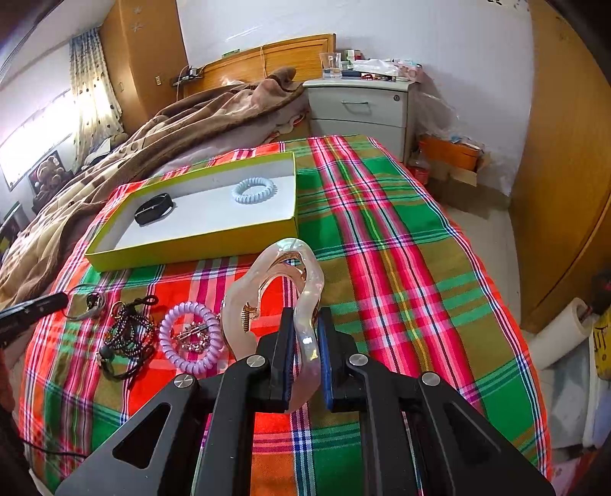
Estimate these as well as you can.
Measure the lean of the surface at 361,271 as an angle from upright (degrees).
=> 90°
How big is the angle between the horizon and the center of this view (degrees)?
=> 45°
